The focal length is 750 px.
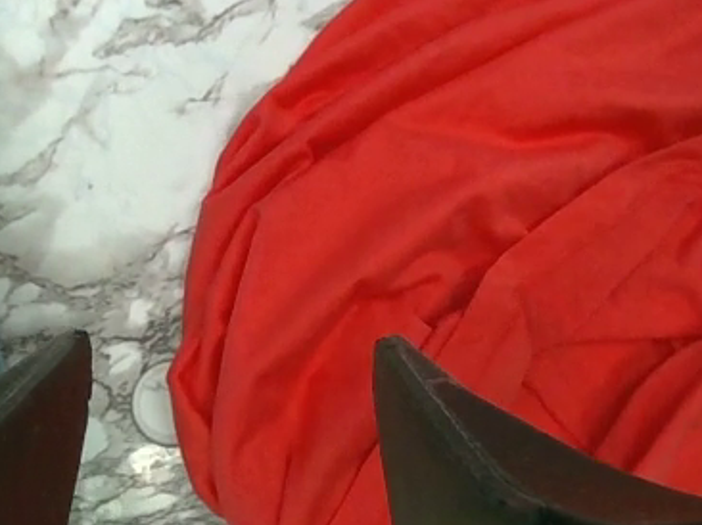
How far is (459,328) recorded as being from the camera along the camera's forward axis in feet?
1.17

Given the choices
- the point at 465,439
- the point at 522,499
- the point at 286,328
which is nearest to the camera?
the point at 522,499

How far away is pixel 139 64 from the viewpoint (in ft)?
1.32

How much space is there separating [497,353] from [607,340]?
6.5cm

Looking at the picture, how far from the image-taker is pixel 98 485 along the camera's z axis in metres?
0.36

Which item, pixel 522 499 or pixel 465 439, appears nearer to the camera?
pixel 522 499

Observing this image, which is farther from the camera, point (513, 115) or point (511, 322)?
point (513, 115)

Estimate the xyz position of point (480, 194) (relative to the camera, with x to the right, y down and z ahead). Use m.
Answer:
(0.062, -0.033, 0.374)

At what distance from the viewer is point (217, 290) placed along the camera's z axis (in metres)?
0.35

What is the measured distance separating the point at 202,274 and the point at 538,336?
16.3 centimetres

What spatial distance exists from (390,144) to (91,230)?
0.16m

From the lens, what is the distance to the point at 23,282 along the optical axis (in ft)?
1.23

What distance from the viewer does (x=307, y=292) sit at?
357 millimetres

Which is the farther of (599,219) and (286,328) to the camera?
(599,219)

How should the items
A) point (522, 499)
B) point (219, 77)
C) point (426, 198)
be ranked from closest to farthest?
point (522, 499) < point (426, 198) < point (219, 77)

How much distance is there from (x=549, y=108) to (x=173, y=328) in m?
0.22

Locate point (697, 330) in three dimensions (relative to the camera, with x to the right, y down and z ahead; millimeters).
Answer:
(166, 33, 382)

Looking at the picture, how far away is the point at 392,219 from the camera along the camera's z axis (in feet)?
1.22

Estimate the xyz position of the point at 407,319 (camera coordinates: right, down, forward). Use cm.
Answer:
(2.6, 2.7, 36.7)

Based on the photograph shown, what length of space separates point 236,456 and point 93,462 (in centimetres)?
8.2

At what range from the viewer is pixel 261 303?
1.150ft

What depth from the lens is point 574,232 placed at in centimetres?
37.9

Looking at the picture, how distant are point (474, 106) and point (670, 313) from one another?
0.454 ft
